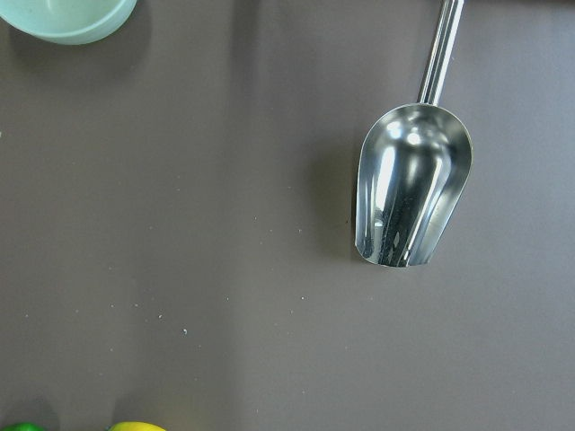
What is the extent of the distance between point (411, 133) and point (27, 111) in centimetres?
36.1

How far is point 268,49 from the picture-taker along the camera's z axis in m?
0.403

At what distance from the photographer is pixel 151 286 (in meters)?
0.389

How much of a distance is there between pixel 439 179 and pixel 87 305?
342 mm

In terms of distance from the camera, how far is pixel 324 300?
39.2 centimetres

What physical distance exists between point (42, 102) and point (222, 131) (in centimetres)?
17.3

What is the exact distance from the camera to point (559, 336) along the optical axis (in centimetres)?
39.5

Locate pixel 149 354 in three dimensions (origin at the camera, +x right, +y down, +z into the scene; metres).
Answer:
(-0.129, 0.130, 0.386)

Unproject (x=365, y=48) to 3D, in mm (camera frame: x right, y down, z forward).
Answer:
(75, -161, 405)

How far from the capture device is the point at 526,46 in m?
0.409

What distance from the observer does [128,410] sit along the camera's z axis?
38.3cm

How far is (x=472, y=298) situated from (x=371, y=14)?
0.957 ft

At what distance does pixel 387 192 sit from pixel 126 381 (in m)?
0.297

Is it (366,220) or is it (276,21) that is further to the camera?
(276,21)

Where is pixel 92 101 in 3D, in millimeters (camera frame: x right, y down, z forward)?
(-187, -107, 396)

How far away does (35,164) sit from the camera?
39.2 cm

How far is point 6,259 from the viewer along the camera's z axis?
1.270ft

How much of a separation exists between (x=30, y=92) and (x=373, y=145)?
1.072 ft

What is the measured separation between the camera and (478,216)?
0.399m
